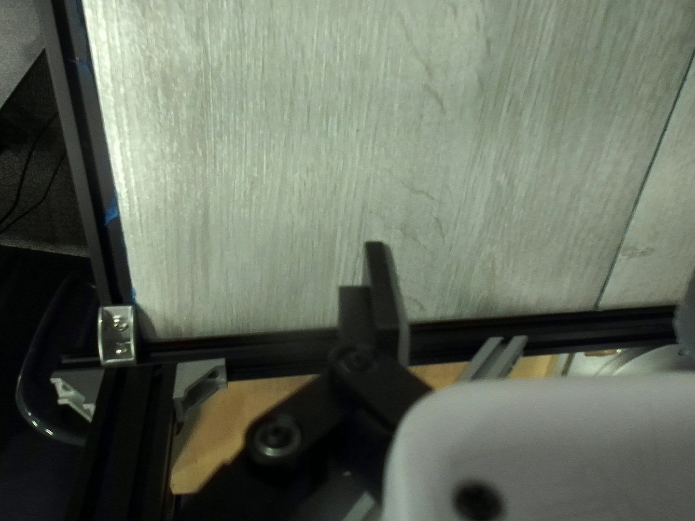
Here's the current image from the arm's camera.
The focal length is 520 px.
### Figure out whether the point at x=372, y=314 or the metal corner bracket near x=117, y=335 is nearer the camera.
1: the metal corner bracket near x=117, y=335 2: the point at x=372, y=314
2

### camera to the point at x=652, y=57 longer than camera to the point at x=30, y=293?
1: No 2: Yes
1

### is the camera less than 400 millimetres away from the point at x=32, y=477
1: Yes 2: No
2

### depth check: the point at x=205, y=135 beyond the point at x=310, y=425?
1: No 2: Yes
2

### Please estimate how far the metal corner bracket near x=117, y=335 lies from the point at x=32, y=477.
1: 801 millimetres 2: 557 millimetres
2

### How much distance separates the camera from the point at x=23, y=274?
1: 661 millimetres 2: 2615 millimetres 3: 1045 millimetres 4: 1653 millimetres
3

